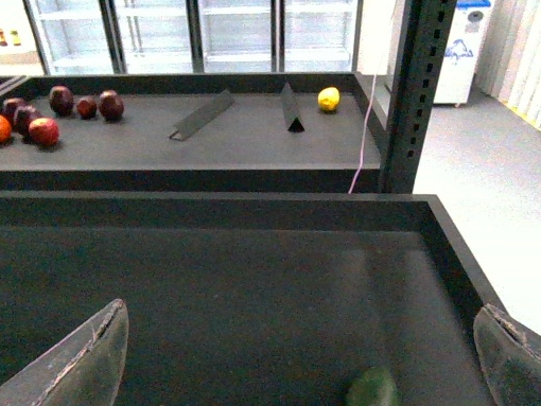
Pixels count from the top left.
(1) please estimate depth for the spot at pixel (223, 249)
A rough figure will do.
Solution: 77 cm
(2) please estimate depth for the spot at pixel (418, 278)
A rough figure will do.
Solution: 70 cm
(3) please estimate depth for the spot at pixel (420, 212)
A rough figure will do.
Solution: 79 cm
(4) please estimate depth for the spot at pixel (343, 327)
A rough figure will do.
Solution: 61 cm
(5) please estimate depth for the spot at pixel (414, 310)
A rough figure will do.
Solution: 64 cm
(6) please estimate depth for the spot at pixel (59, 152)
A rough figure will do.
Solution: 110 cm
